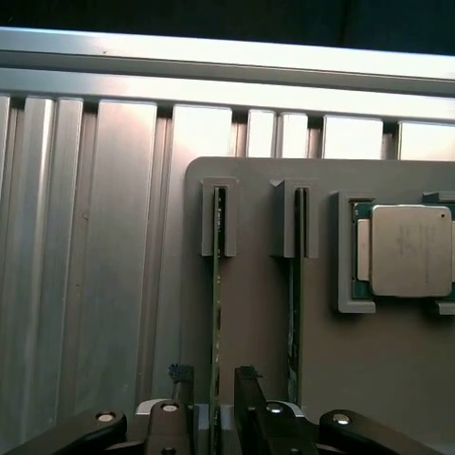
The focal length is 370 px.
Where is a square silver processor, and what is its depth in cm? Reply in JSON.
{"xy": [410, 264], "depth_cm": 17.1}
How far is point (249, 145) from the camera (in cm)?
19.7
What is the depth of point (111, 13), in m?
1.071
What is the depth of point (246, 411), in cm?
11.2
